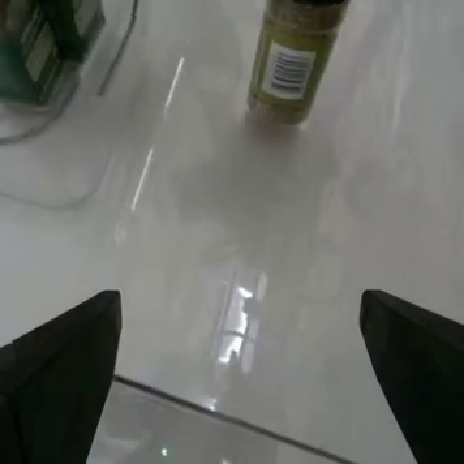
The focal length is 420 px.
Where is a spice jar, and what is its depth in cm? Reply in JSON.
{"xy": [303, 16], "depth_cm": 22.0}
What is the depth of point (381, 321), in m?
0.096
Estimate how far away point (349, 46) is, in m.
0.336
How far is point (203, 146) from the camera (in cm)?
30.2
